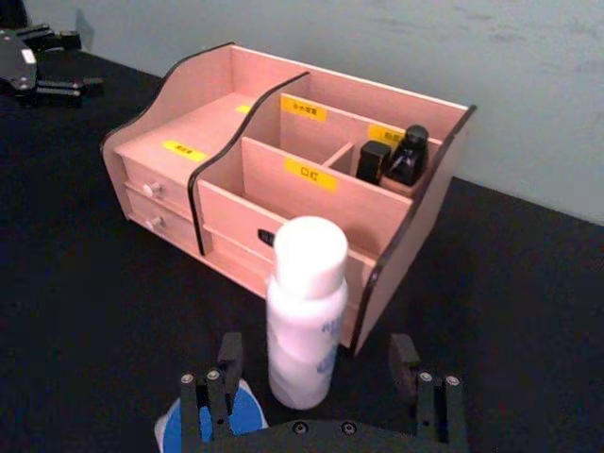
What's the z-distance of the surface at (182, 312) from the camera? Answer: ~31.3 cm
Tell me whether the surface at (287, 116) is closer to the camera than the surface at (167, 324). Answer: nope
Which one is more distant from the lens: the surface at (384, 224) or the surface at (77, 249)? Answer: the surface at (77, 249)
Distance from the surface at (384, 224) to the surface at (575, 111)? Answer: ~26.4 cm
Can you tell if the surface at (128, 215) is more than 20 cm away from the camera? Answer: yep
